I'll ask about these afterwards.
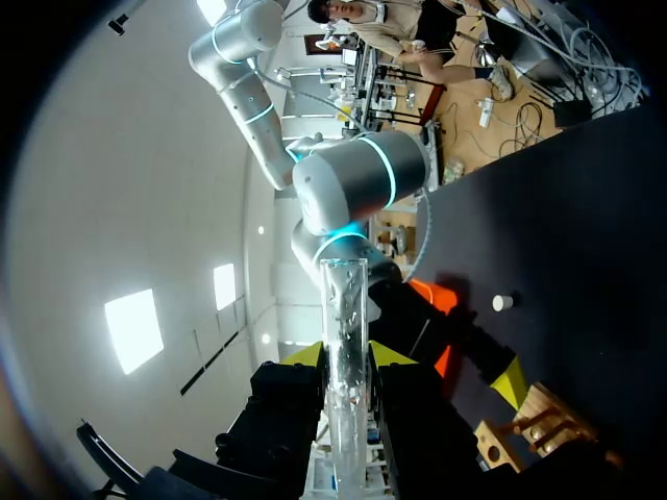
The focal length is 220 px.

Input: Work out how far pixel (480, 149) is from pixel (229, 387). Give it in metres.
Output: About 4.16 meters apart.
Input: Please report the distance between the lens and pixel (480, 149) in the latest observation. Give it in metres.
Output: Close to 1.22 meters.
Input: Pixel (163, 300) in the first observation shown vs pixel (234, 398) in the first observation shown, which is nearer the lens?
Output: The nearer one is pixel (163, 300) in the first observation shown.
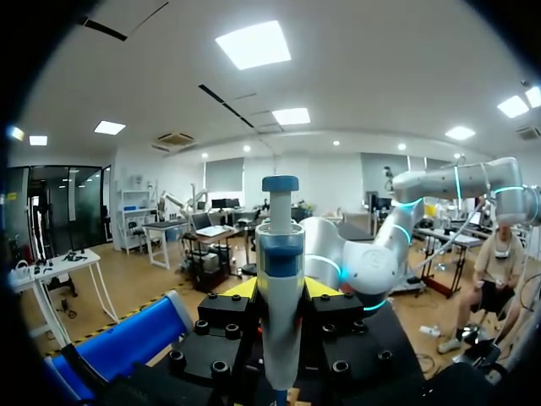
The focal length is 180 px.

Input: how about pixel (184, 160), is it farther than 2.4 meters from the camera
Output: Yes
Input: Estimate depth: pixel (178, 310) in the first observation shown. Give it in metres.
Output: Its depth is about 1.80 meters.
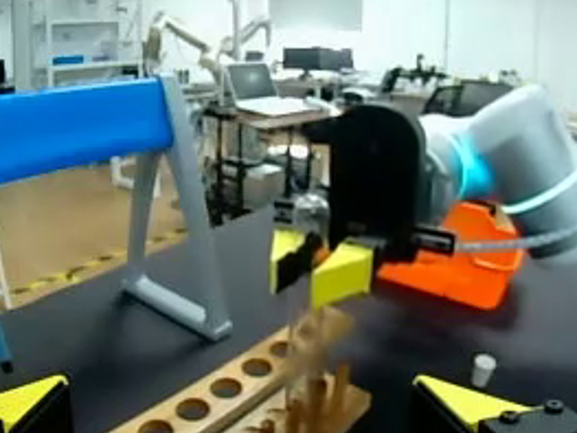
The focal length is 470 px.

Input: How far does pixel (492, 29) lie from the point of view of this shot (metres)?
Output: Its depth is about 4.52 meters.
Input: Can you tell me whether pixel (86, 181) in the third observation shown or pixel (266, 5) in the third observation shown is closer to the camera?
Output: That's pixel (86, 181) in the third observation shown.
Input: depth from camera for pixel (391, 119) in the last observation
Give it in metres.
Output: The camera is 0.31 meters from pixel (391, 119) in the last observation.
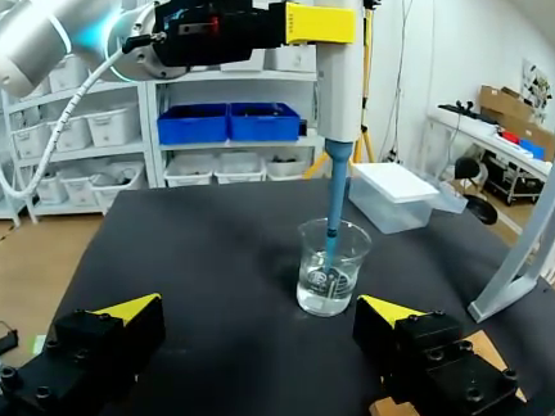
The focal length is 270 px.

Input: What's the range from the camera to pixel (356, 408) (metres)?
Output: About 0.17 meters.
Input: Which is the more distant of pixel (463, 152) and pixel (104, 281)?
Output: pixel (463, 152)
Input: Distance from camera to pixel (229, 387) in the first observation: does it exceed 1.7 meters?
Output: Yes
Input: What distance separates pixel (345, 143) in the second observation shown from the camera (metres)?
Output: I'd say 4.11 meters.
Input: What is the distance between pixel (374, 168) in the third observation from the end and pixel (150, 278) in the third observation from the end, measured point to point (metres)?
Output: Looks like 5.99 meters.
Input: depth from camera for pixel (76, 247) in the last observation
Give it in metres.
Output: Roughly 1.40 meters.
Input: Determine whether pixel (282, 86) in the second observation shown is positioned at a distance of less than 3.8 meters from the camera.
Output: Yes
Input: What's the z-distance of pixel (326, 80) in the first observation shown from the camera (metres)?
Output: It's 3.87 meters away.
